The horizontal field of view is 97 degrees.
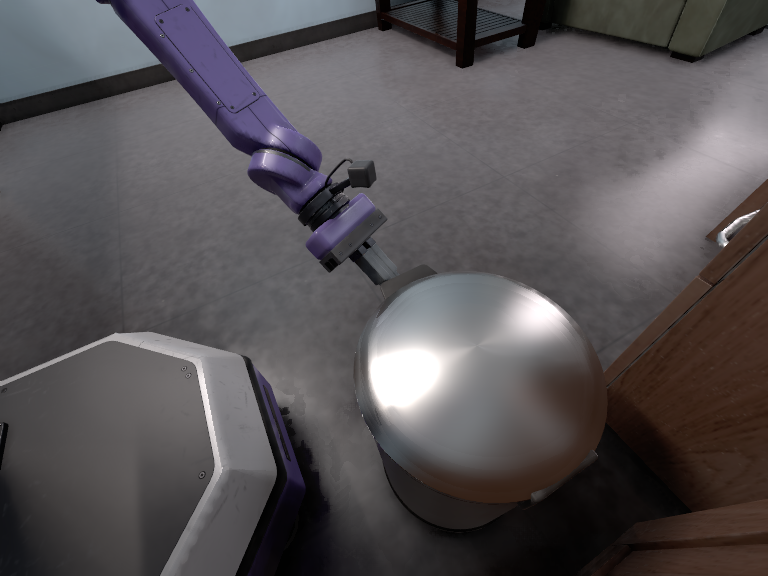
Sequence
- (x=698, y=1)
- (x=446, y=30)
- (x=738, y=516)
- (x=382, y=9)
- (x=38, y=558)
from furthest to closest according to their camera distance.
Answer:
(x=382, y=9) → (x=446, y=30) → (x=698, y=1) → (x=38, y=558) → (x=738, y=516)

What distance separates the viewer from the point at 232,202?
3.862 feet

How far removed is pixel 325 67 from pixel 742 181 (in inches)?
75.12

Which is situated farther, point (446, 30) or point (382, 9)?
point (382, 9)

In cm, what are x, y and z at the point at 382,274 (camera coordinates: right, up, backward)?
(-0.2, 1.7, -44.1)

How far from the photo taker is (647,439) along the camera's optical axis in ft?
1.76

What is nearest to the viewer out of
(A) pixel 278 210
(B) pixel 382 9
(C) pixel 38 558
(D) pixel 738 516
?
(D) pixel 738 516

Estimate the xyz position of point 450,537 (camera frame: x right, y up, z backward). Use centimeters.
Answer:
(10.7, -40.2, -54.8)

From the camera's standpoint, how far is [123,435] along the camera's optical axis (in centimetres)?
44.3

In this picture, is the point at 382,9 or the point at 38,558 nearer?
the point at 38,558

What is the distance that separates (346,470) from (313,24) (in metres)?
2.54

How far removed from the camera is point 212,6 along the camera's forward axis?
1.87 meters

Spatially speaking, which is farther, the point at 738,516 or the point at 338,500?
the point at 338,500

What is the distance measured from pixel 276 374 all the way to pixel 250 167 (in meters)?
0.49

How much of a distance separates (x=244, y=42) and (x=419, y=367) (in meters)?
2.47

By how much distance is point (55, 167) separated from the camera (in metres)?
1.44

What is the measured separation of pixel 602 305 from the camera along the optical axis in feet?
2.61

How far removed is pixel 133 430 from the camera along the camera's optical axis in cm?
44.6

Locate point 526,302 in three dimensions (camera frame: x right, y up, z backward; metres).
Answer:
(0.153, -0.016, -0.366)

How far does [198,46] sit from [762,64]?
2301mm

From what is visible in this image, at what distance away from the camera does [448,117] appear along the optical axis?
4.699ft

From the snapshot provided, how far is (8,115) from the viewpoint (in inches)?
69.60

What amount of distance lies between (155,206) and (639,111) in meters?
1.86
